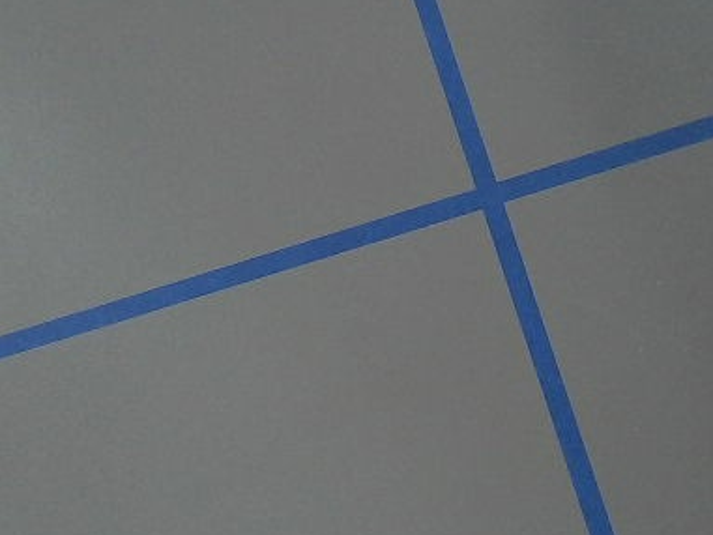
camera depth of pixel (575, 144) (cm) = 39.8
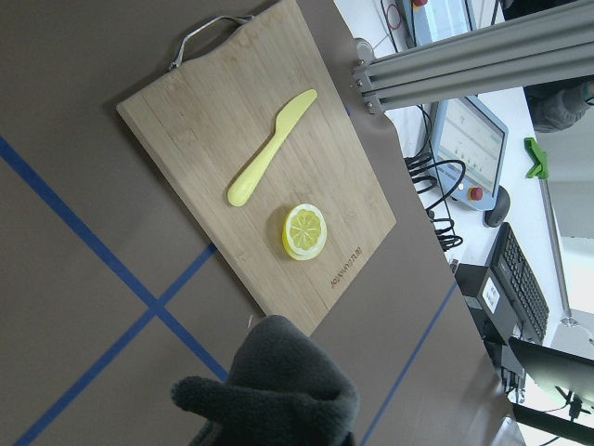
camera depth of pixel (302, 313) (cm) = 51.0
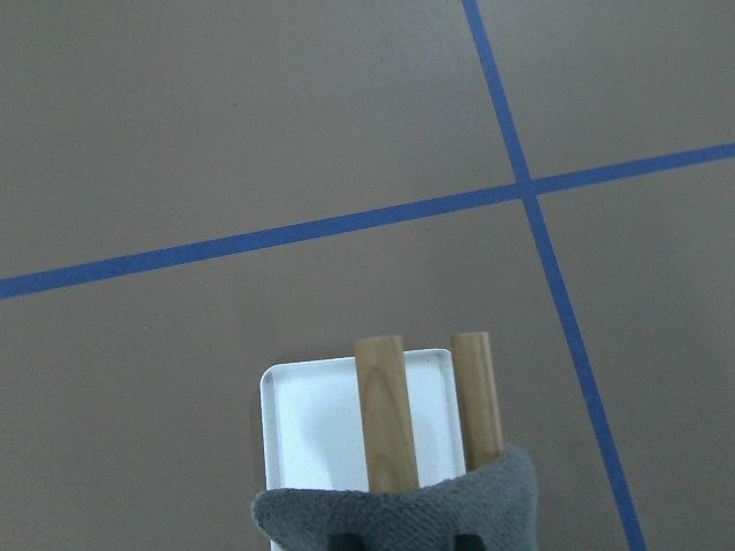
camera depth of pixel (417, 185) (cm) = 32.1
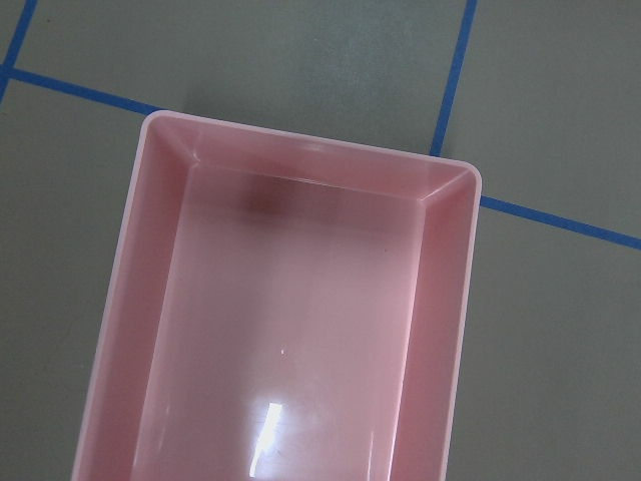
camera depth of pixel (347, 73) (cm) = 44.3
